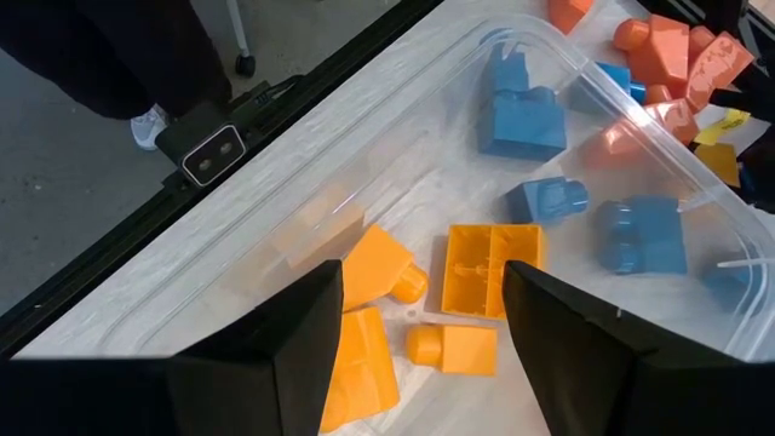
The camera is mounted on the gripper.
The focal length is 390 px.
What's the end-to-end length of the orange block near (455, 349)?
Maybe 6.3cm.

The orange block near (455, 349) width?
Roughly 3.1cm.

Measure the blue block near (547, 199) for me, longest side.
6.3cm end to end.

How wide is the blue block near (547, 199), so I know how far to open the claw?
Best guess: 3.4cm.

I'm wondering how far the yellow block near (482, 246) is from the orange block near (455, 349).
About 7.4cm, straight-line.

